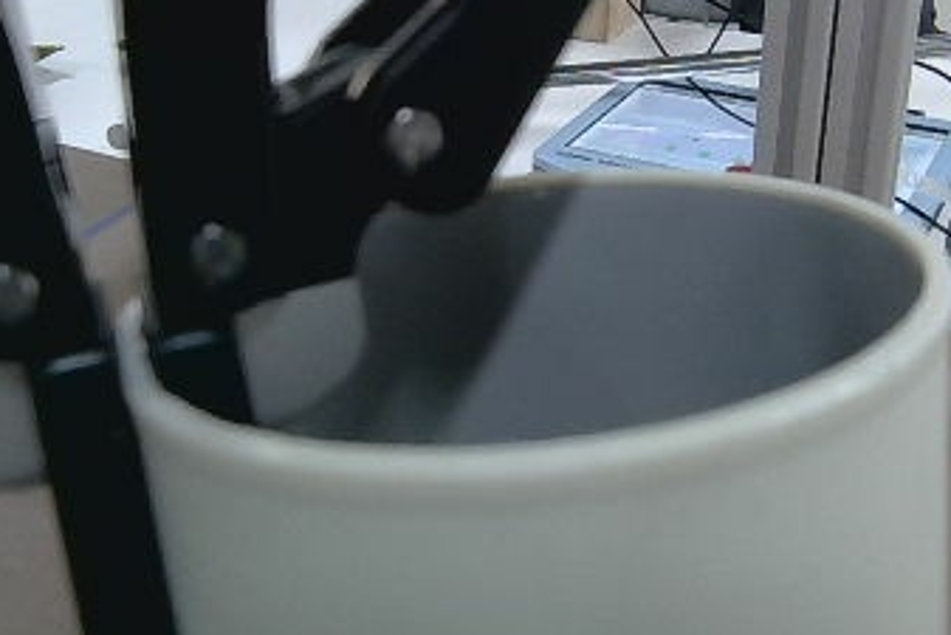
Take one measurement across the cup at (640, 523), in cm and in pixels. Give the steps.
Physical span ≈ 7.8 cm
Edge pixels: (162, 523), (949, 523)
Apparent span = 949 - 162 = 787 px
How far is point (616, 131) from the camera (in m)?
1.050
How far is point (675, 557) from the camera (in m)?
0.109
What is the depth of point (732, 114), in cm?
106.9
